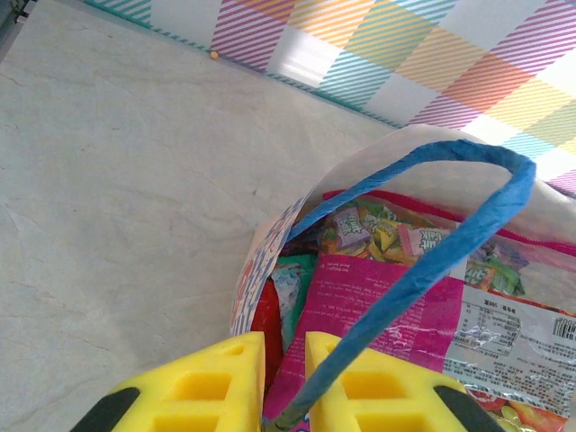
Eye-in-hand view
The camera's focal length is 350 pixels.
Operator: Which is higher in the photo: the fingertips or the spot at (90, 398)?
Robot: the fingertips
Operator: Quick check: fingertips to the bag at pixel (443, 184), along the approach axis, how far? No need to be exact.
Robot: 0.18 m
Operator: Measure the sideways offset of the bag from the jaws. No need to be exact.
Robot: 0.12 m right
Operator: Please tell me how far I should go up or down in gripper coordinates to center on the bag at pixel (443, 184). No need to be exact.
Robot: 0.02 m down
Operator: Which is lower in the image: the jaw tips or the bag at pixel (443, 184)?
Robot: the jaw tips
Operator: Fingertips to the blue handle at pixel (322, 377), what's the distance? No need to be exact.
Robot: 0.03 m
